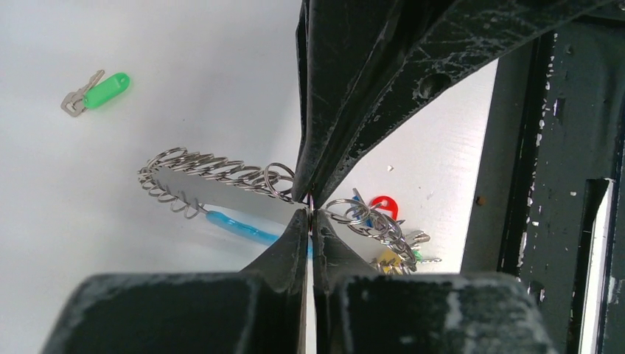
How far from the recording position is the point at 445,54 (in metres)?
0.07

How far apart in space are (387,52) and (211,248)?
0.767 ft

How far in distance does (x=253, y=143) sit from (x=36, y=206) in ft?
0.69

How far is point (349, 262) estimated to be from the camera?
0.278ft

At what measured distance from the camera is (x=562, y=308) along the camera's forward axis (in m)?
0.23

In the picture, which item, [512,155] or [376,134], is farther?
[512,155]

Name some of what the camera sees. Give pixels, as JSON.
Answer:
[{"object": "blue band", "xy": [239, 226]}]

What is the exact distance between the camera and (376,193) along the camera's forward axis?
26.4 centimetres

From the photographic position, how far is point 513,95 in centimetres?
27.9

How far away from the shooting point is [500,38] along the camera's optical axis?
6.5cm

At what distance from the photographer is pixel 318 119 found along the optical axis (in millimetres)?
101

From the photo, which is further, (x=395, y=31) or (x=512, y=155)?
(x=512, y=155)

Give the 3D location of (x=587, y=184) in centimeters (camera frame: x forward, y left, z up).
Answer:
(24.7, -21.4, -0.4)

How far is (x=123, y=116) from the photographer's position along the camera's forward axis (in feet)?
0.98

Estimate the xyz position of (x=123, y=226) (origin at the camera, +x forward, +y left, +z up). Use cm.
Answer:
(27.8, 16.9, -4.1)

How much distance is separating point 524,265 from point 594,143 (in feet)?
0.37

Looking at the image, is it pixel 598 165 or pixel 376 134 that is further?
pixel 598 165
